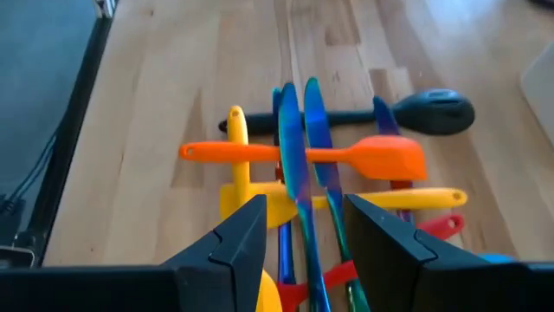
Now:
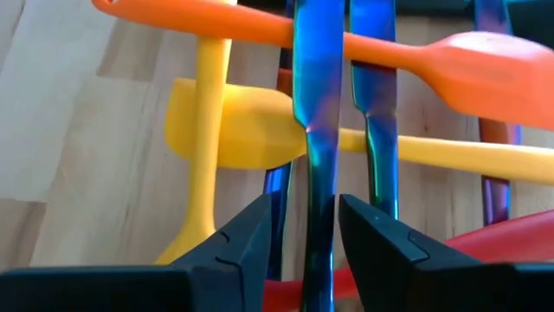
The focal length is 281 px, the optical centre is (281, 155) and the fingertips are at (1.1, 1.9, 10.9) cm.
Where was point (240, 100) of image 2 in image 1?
[258, 190]
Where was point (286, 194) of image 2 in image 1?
[291, 239]
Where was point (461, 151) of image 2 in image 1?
[381, 197]
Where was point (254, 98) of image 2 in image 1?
[265, 188]
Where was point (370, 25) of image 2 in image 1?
[319, 142]
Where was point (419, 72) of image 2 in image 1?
[348, 161]
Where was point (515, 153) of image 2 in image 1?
[411, 192]
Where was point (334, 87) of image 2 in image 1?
[305, 175]
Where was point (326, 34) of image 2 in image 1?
[296, 148]
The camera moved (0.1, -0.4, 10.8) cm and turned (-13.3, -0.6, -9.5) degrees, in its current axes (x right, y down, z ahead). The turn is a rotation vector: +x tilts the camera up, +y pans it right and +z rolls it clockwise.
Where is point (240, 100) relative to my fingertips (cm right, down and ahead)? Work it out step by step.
In image 1: (258, 190)
Lens distortion: small, but there's too little parallax to triangulate reliably
Depth ≈ 12.3 cm
Right of the camera = (x - centre x) × depth / focal length = (240 - 281) × 12.3 / 281 = -1.8 cm
Down from the camera = (y - centre y) × depth / focal length = (100 - 155) × 12.3 / 281 = -2.4 cm
Offset = (right, down, depth) - fingertips = (-1.8, -2.4, 12.3) - (1.1, 1.9, 10.9) = (-2.9, -4.3, 1.4) cm
Between the fingers? no
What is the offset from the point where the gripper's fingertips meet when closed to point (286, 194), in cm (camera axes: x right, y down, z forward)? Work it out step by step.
In image 1: (291, 239)
Lens distortion: small
Without the rotation = (291, 239) rotated by (13.3, 0.6, 9.5) degrees = (285, 172)
Shift in y = 172 - 194 = -22 px
Pixels from centre = 172 - 155 = 17 px
Depth = (focal length × move down - pixels from centre × move ahead) / shift = (281 × (-0.4) - 17 × 10.8) / (-22) = (-112.4 - 183.6) / (-22) = -296 / (-22) = 13.5 cm
Right of the camera = (x - centre x) × depth / focal length = (286 - 281) × 13.5 / 281 = 0.2 cm
Down from the camera = (y - centre y) × depth / focal length = (194 - 155) × 13.5 / 281 = 1.9 cm
Offset = (right, down, depth) - fingertips = (0.2, 1.9, 13.5) - (1.1, 1.9, 10.9) = (-0.9, 0.0, 2.6) cm
Between the fingers? no
